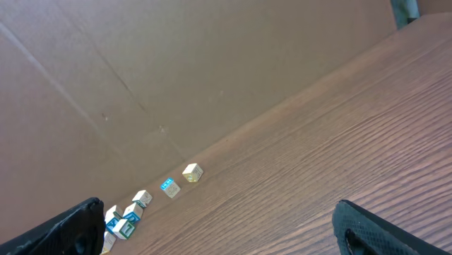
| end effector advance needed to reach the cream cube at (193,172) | 0.360 m |
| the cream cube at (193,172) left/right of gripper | left |
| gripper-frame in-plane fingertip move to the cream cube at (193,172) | left by 0.071 m and down by 0.241 m |
